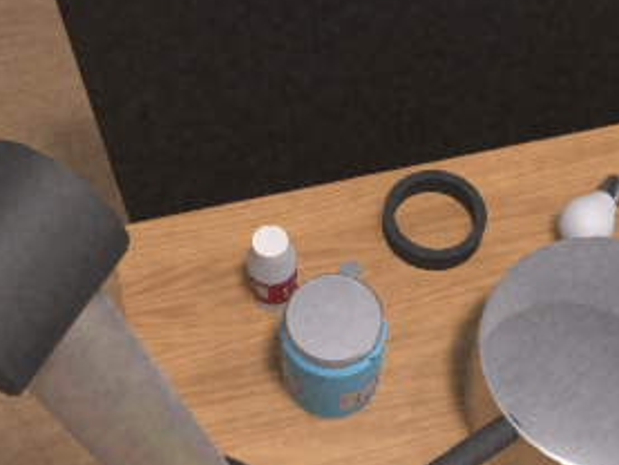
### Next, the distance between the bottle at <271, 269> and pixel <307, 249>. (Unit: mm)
About 102 millimeters

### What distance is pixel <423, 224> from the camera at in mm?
About 923 millimeters

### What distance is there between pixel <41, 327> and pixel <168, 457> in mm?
About 163 millimeters

